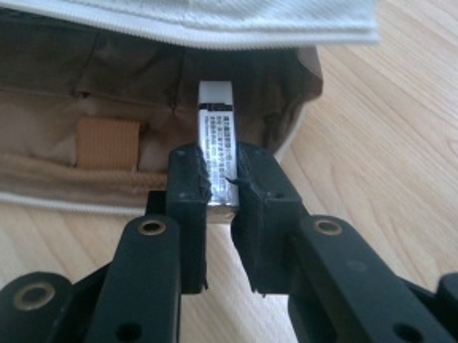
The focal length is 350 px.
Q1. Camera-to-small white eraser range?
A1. 0.097 m.

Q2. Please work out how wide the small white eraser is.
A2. 0.010 m.

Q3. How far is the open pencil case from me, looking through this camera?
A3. 0.088 m.

